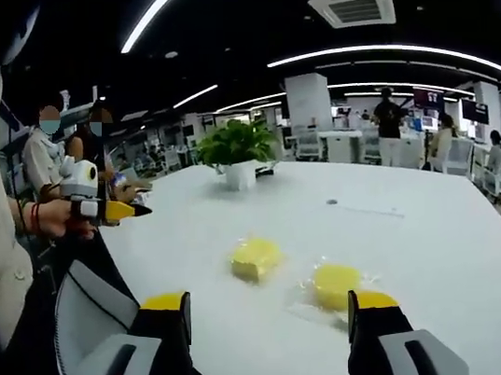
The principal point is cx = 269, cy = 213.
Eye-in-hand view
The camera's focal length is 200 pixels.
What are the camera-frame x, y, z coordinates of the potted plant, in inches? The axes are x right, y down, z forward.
(-5.4, -9.8, 31.2)
